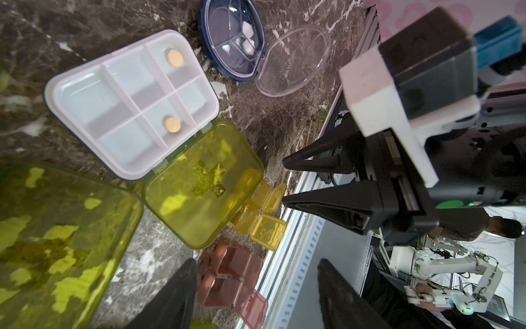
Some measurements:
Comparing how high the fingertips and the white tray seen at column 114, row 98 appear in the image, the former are lower.
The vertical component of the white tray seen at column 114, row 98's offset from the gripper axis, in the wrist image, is 2.8 in up.
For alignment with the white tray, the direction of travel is left.
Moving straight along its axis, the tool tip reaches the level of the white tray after 2.1 in.
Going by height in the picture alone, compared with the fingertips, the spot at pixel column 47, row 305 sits lower.
